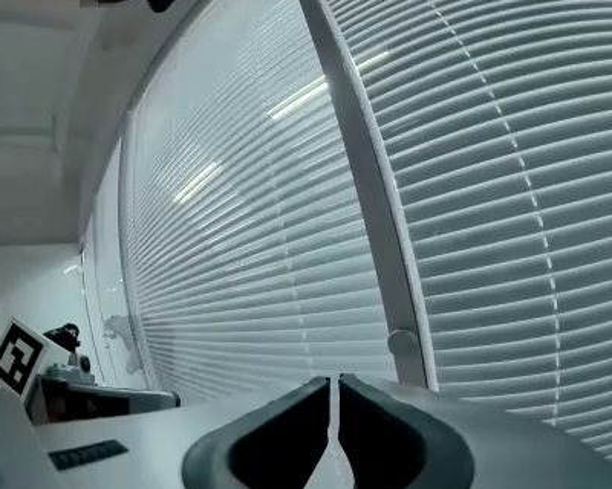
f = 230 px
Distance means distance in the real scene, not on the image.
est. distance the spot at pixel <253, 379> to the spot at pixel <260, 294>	19.2 cm
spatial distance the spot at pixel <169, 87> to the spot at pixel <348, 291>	102.8 cm
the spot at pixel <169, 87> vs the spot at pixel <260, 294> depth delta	35.8 cm
